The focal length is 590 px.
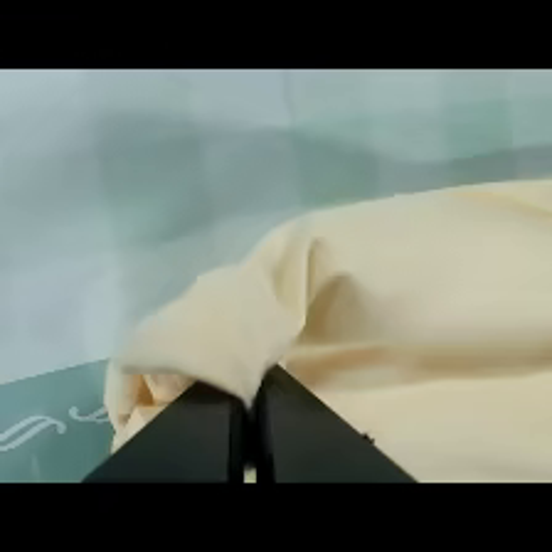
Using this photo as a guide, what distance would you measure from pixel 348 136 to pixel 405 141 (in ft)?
0.095

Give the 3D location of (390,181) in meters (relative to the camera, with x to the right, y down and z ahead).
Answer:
(0.059, -0.046, 0.261)

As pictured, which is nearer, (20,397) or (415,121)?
(20,397)

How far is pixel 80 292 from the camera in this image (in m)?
0.214

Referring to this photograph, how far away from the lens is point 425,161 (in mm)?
268

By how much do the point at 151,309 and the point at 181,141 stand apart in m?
0.065

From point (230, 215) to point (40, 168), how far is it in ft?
0.236

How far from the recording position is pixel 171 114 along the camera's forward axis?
0.739 feet

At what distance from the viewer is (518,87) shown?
287mm

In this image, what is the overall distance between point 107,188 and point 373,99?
122 mm

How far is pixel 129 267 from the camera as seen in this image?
0.220 m

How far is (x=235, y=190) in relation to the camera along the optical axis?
235mm

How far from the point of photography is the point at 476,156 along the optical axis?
0.279 metres

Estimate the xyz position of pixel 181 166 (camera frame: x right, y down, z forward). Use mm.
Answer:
(-29, -46, 227)

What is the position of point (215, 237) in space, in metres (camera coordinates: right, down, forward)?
(-0.016, -0.019, 0.232)

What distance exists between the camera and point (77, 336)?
213 mm

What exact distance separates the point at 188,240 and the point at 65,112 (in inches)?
2.50

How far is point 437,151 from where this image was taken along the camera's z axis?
0.887 feet

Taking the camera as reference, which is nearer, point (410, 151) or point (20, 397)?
point (20, 397)

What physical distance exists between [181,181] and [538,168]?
7.15 inches

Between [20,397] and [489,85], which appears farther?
[489,85]
